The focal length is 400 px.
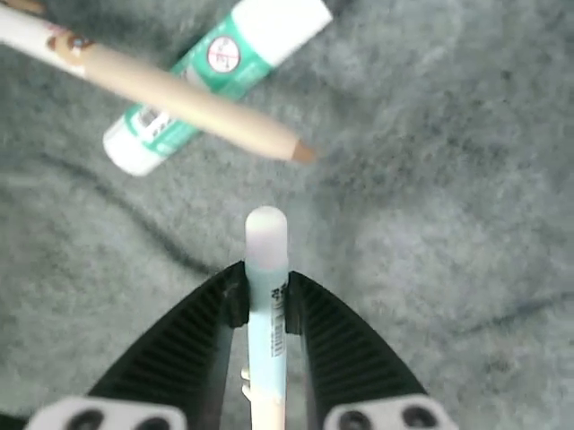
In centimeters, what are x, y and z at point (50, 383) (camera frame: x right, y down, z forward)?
(-13.4, 9.3, 22.2)

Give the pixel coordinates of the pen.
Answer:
(266, 247)

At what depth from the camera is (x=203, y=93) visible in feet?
0.379

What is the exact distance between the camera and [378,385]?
85 mm

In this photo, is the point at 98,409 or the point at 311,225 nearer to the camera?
the point at 98,409

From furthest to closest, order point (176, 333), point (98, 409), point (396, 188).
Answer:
point (396, 188) > point (176, 333) > point (98, 409)

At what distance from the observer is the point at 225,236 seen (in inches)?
6.59

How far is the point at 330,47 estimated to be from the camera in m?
0.130

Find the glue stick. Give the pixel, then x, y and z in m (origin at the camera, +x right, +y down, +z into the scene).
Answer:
(223, 76), at (-0.021, -0.041, 0.119)

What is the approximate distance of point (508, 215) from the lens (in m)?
0.157

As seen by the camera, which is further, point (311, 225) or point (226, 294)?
point (311, 225)

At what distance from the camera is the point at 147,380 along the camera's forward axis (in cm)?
8.3

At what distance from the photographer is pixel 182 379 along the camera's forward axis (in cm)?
8.6

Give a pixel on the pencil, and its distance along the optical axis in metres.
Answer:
[178,99], 0.115 metres

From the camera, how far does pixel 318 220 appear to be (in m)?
0.162

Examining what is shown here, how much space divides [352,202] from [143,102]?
82 millimetres

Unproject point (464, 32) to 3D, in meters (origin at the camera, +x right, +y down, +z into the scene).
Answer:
(0.053, -0.057, 0.126)

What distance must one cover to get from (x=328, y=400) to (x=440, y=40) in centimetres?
11.0

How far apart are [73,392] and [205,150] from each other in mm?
170

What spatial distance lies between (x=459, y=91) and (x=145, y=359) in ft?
0.403
